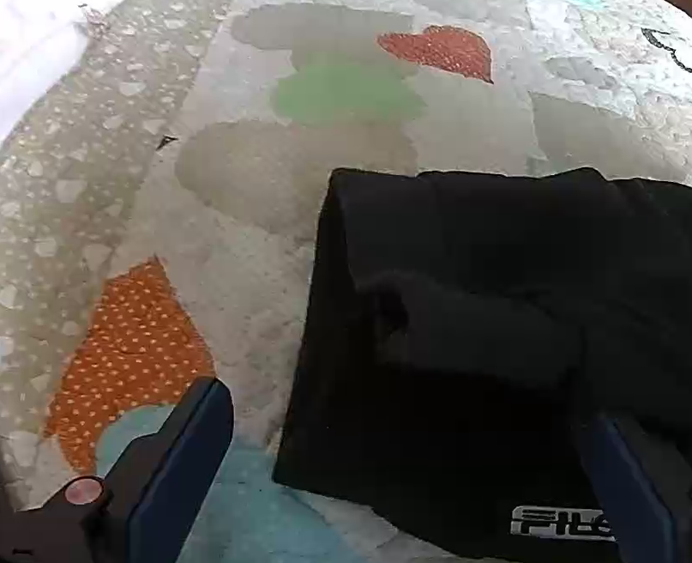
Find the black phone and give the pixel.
Not found
depth from camera for the spot at (133, 47)
Report lengths in cm. Leave out the unit.
32.9
Find the white logo. Give the pixel, then the depth in cm.
(561, 524), 15.2 cm
For the spot at (93, 440) and the spot at (296, 327), whose distance to the camera is larger?
spot at (296, 327)
